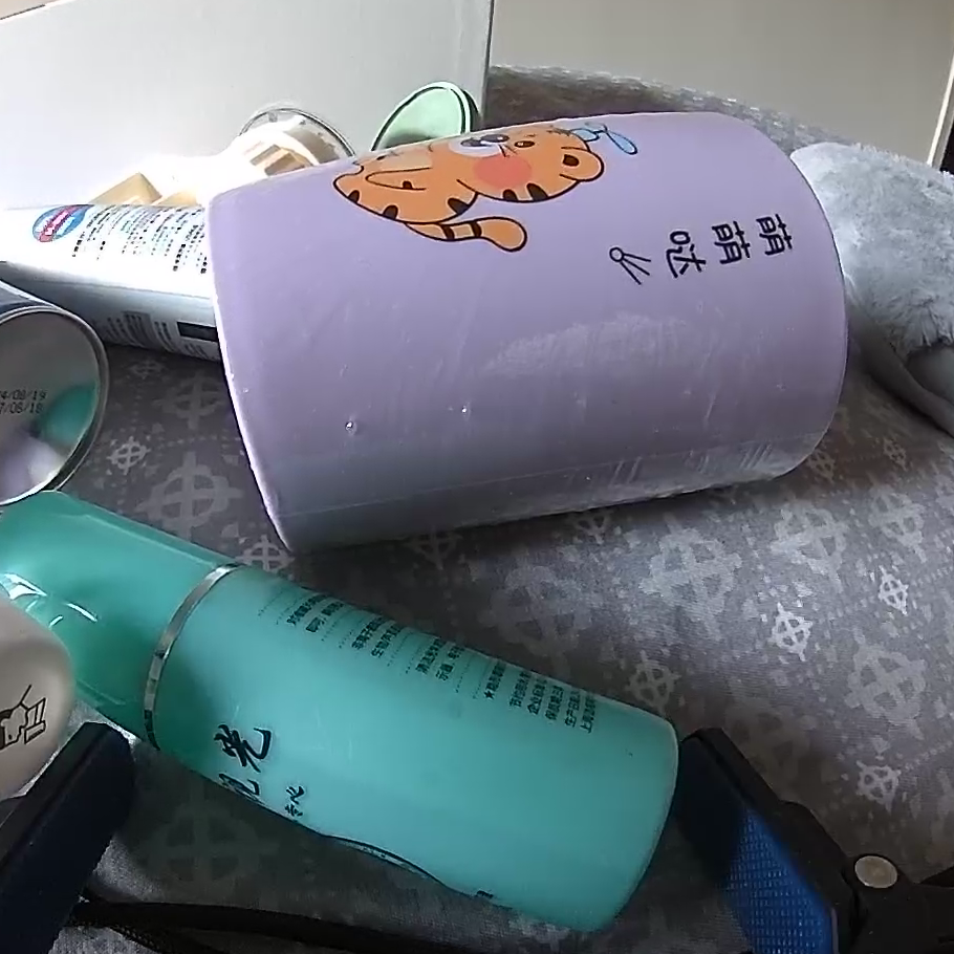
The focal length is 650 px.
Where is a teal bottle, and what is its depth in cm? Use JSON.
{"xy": [508, 784], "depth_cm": 8.3}
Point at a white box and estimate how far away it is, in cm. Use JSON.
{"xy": [37, 107], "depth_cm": 20.2}
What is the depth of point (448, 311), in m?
0.096
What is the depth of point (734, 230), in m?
0.094
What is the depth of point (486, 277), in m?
0.096
